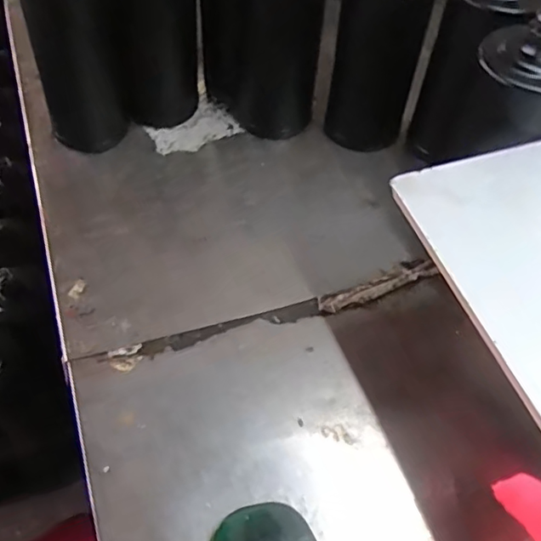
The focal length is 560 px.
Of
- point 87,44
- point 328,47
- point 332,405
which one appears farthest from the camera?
point 328,47

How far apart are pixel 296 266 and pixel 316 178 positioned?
119mm

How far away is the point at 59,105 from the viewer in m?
0.551

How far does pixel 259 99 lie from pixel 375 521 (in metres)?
0.424

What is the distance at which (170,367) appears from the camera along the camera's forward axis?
1.432 ft

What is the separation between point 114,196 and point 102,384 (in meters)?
0.195

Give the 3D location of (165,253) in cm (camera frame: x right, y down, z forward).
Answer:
(-9.6, -1.5, 50.9)

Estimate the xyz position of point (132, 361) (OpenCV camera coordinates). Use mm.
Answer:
(-110, 72, 438)

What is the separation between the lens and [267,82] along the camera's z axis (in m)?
0.594

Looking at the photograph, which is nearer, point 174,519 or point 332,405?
point 174,519

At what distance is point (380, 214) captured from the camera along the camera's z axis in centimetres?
54.7

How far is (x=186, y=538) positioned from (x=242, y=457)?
0.066 meters

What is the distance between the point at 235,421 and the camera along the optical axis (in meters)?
0.414

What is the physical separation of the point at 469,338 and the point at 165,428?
0.253 metres

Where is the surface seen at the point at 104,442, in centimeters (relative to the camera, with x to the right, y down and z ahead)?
(-11.9, 12.4, 39.4)

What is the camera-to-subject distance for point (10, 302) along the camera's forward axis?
0.618m

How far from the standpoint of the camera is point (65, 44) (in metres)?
0.493

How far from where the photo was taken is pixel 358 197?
558 millimetres

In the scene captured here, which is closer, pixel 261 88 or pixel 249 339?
pixel 249 339

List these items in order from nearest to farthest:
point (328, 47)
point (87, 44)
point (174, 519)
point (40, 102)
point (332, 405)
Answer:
point (174, 519)
point (332, 405)
point (87, 44)
point (328, 47)
point (40, 102)

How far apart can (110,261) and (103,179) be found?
9.4 centimetres

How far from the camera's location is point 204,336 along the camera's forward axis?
1.503 feet
